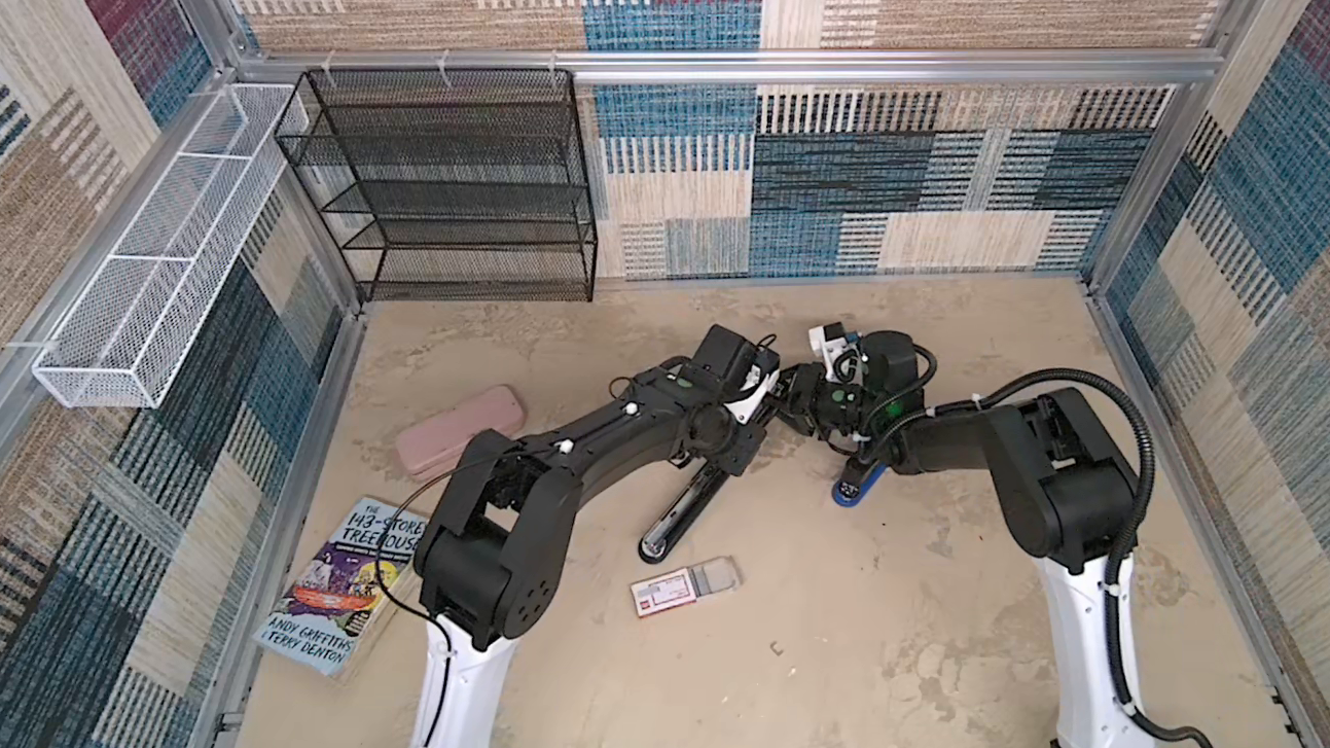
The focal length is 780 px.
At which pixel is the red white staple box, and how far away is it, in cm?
(670, 590), 90.5 cm
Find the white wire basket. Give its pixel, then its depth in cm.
(129, 334), 71.8 cm
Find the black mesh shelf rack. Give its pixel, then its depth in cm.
(435, 184), 112.5 cm
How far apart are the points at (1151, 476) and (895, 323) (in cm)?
64.7
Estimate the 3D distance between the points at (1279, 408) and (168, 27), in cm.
132.9
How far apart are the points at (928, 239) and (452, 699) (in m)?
0.96
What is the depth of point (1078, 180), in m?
1.16
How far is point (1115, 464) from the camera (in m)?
0.64
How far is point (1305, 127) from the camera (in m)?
0.86
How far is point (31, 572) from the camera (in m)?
0.66
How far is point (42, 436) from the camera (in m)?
0.68
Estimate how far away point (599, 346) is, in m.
1.17
